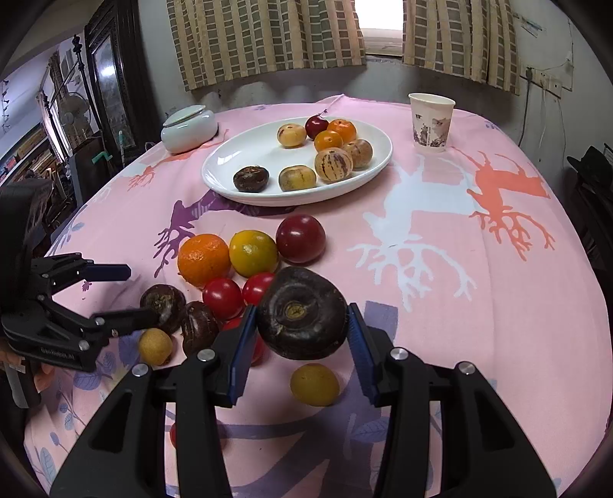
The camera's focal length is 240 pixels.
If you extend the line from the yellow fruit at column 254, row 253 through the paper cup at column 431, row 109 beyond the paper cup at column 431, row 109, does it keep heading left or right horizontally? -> right
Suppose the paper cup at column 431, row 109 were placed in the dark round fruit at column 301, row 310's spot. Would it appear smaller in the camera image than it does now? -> no
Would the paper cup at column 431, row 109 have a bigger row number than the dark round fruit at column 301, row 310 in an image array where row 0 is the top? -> no
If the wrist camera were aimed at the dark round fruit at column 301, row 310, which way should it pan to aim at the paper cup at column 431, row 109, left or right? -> right
